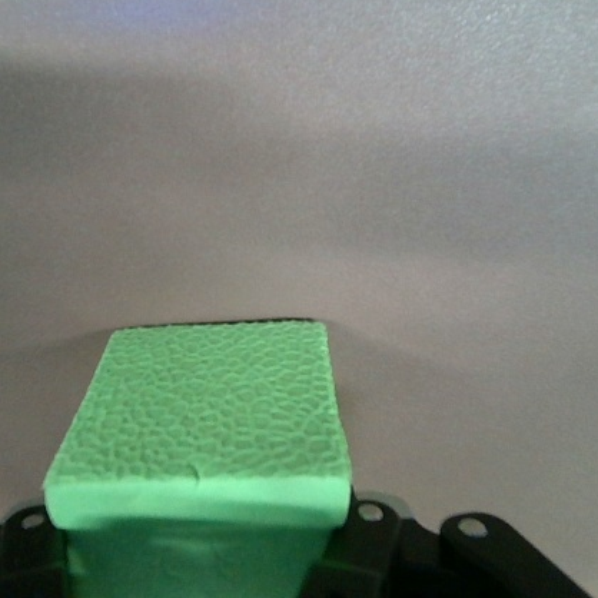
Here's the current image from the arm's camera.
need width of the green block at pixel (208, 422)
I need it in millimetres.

56

